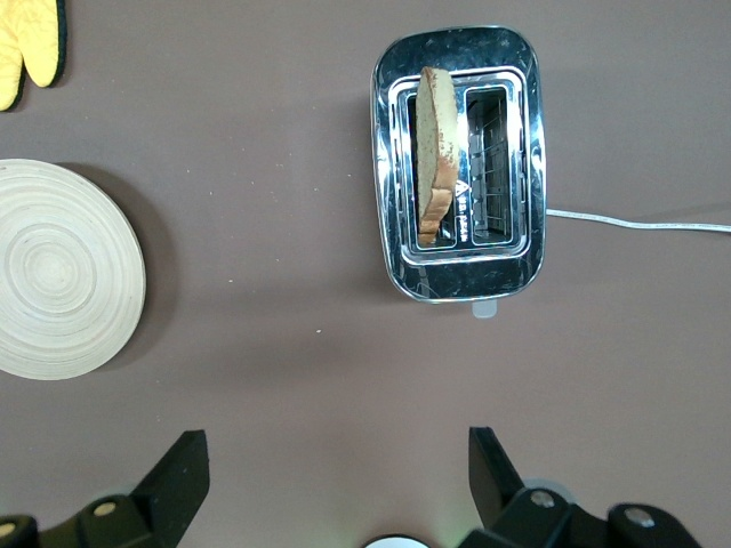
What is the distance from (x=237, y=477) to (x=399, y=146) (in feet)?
1.825

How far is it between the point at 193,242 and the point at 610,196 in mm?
565

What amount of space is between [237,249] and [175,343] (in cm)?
17.0

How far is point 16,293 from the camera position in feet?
2.054

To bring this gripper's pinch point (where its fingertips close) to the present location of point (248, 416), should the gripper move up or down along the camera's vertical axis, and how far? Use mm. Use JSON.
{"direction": "down", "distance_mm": 149}

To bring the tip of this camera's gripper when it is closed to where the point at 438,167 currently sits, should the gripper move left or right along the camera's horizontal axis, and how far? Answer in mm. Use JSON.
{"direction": "right", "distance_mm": 56}

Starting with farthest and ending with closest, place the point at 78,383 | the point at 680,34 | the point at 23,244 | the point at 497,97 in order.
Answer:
the point at 78,383 > the point at 23,244 > the point at 680,34 > the point at 497,97

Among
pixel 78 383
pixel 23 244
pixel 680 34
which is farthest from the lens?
pixel 78 383

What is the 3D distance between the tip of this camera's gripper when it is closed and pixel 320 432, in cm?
52.3

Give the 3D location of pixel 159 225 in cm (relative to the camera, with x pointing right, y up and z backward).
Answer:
(-29.2, 7.0, -61.4)

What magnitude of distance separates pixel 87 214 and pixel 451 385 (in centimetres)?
55.1

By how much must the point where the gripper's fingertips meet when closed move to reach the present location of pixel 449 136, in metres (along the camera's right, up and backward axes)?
(0.062, 0.148, -0.115)

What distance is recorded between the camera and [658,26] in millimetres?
538

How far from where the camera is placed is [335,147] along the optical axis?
1.914 ft

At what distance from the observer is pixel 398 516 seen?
67.1 cm

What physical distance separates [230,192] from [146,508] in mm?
535

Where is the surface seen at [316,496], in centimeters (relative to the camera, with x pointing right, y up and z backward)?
(-7.8, -33.7, -67.2)

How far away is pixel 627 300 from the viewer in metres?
0.596

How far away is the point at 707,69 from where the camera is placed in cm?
54.2

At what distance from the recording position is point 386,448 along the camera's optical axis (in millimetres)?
652

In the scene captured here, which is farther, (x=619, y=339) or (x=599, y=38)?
(x=619, y=339)

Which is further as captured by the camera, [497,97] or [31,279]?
[31,279]

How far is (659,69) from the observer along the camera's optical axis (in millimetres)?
545

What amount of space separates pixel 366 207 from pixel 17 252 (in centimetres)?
49.4

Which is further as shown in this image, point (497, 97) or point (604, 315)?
point (604, 315)

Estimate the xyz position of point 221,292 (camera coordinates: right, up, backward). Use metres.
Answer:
(-0.209, -0.024, -0.626)

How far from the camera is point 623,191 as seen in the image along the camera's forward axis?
0.572 meters
